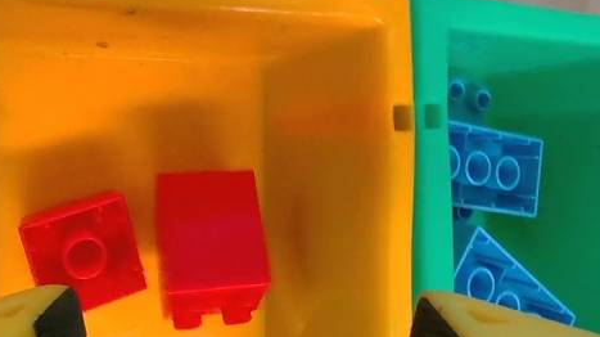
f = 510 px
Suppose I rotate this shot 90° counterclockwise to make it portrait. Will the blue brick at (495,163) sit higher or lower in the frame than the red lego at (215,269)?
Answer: Higher
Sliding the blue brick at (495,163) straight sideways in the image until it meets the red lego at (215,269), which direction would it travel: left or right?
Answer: Left
